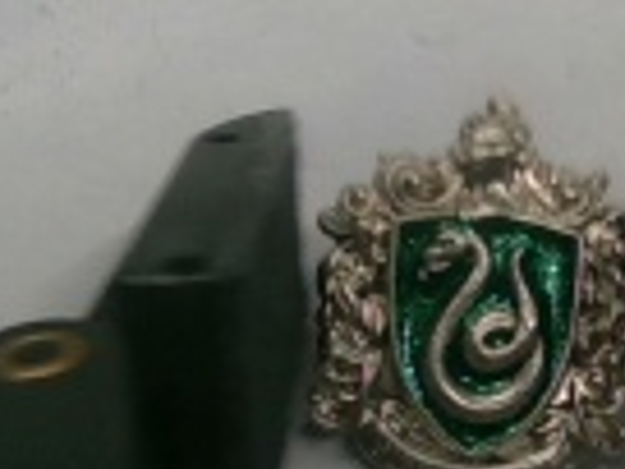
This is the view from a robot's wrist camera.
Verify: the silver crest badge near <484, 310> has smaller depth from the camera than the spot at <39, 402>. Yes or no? No.
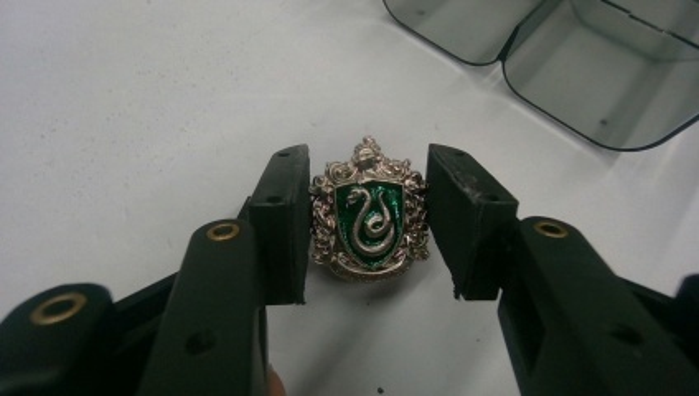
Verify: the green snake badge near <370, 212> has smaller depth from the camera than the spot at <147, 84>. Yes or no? Yes.
